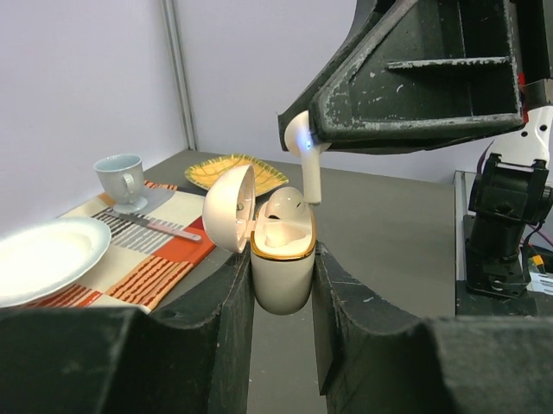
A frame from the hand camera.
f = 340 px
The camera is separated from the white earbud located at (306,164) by 0.109 m.
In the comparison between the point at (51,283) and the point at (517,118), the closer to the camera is the point at (517,118).
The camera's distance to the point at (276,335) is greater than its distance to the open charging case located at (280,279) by 0.281 m.
